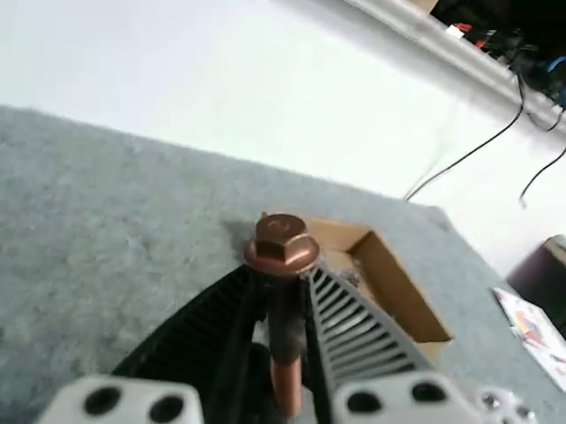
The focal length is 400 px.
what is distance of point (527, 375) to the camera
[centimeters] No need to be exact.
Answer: 45 centimeters.
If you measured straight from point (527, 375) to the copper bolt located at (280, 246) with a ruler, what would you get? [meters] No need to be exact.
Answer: 0.47 meters.
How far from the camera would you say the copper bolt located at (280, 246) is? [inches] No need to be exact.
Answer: 4 inches.
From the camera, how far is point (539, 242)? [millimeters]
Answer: 1037 millimeters.
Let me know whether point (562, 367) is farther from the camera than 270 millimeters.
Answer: Yes.
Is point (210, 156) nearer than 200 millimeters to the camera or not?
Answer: No.
